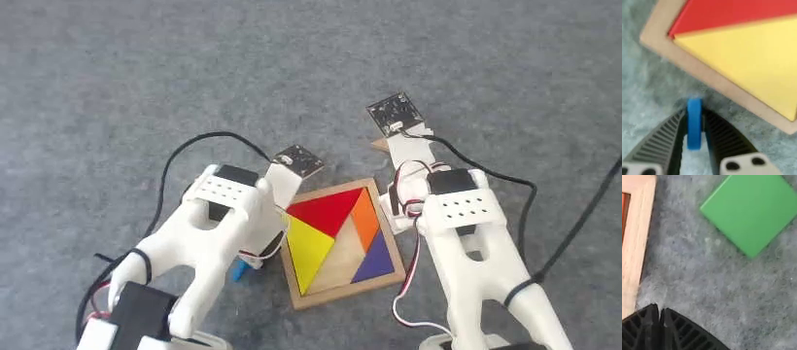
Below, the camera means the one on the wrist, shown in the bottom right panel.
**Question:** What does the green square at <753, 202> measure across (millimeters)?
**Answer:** ~36 millimeters.

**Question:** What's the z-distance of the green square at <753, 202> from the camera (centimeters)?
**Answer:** ~14.5 centimeters.

